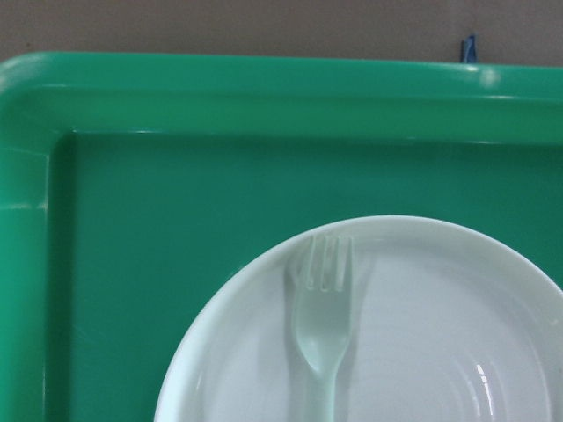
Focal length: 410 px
1. The surface at (149, 335) closer than 10 centimetres to the lens?
No
2. If you stretched a string from the surface at (158, 177) straight to the surface at (136, 193), how long would it be?
1.2 centimetres
3. How far is the surface at (312, 409) located from the surface at (149, 335)?
7.7 centimetres
4. Camera-to-surface at (312, 409) range?
17.4 centimetres
